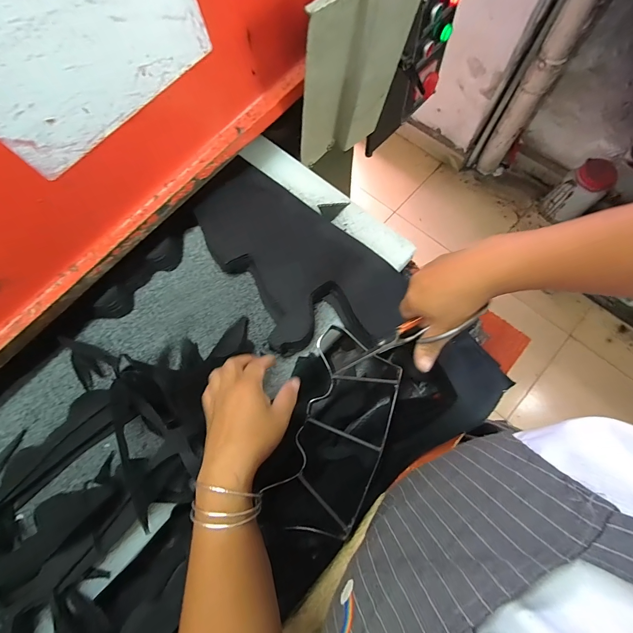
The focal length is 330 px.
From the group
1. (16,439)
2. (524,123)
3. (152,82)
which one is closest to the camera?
(152,82)

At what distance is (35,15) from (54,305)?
31.1 centimetres

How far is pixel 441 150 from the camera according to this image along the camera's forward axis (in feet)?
5.74

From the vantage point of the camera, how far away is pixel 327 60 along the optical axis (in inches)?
18.00

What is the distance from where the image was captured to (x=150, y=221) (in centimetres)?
46.7

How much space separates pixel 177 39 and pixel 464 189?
5.823 feet

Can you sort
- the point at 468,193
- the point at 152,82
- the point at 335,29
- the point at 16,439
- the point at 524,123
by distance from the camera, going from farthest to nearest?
the point at 468,193, the point at 524,123, the point at 16,439, the point at 335,29, the point at 152,82

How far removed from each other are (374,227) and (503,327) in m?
0.25

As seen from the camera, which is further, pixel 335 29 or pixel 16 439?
pixel 16 439

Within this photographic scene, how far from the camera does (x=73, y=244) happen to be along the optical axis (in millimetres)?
449

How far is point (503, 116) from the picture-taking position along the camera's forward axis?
1.48 metres

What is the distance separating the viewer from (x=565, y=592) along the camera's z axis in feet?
0.53

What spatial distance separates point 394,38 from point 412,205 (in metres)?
1.30

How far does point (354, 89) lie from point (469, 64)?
119.8 cm

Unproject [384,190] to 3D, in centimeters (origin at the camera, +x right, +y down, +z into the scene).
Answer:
(40.3, -75.2, 196.3)

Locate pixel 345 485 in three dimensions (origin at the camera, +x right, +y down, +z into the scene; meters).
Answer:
(0.037, 0.215, 0.419)

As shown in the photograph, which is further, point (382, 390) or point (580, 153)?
point (580, 153)

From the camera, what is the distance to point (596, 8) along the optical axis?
106.0 cm

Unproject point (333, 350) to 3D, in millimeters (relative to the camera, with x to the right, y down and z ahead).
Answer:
(27, 52, 506)

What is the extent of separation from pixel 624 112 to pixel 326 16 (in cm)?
155.6

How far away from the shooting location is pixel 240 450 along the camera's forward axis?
0.31 meters

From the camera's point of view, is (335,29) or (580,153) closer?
(335,29)

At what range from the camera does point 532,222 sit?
66.98 inches
